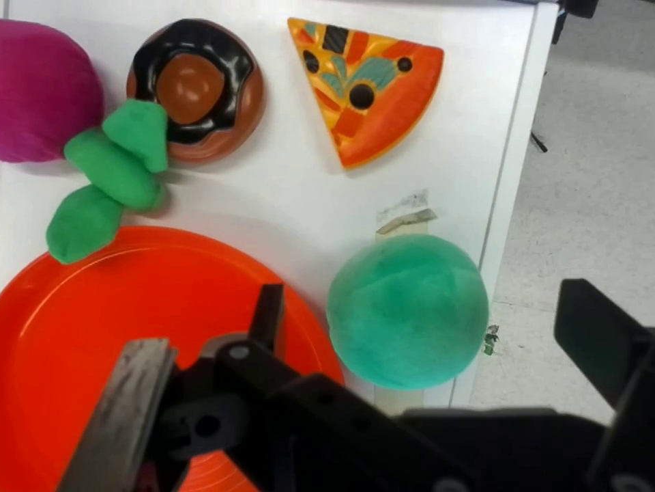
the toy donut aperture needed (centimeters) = 4.3
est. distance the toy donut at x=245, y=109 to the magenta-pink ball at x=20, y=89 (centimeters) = 8.8
